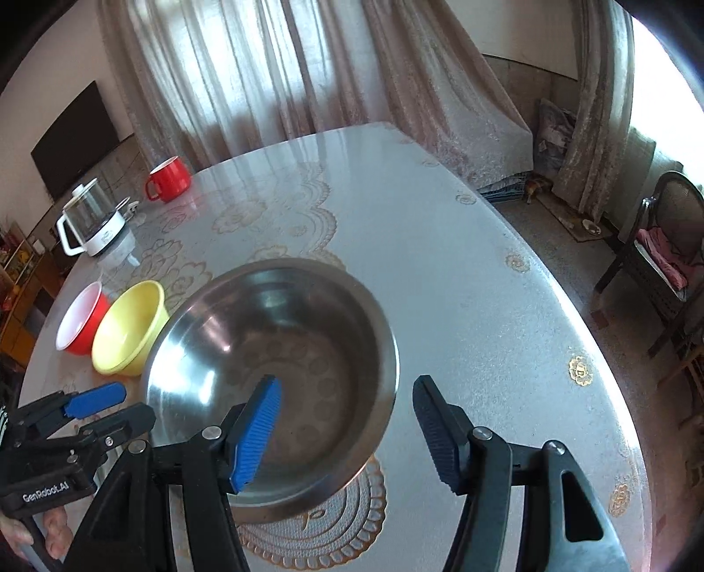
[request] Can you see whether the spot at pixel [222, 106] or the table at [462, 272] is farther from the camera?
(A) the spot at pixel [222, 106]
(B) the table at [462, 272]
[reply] A
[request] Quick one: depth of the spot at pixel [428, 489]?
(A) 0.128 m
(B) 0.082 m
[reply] A
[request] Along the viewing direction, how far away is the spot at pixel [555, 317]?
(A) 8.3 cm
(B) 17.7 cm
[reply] B
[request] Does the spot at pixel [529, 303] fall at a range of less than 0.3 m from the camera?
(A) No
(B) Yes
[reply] B
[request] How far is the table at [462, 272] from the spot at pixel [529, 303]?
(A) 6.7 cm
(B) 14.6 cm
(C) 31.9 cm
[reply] A
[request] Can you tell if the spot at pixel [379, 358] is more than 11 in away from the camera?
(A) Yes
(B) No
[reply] B
